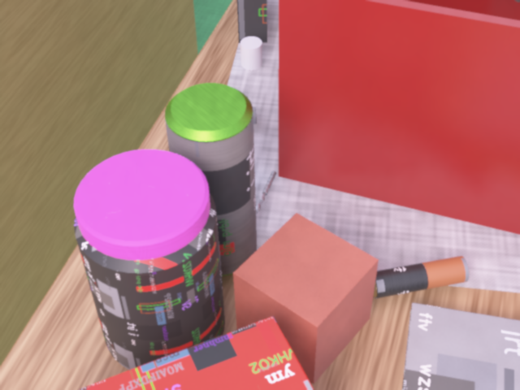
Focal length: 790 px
Measured in 3D, the distance from the battery @ (421, 276) to the cap @ (251, 53) is 10.8 in.
From the camera's viewpoint, the closer of the cap @ (251, 53) and the battery @ (421, 276) is the battery.
The distance separating the spot at (15, 138) and the cube @ (308, 291) is roughly 29.4 in.
The distance between the lens and the spot at (167, 132) is 18.5 in.
Seen from the camera, the cube @ (308, 291) lies at a depth of 18.2 in.
In camera coordinates, the spot at (16, 26) has a depth of 41.0 in.
In this image, the depth of the spot at (444, 389) is roughly 18.6 in.
In the real scene, the spot at (82, 198) and the spot at (16, 26) are separated by 27.4 in, point to point.
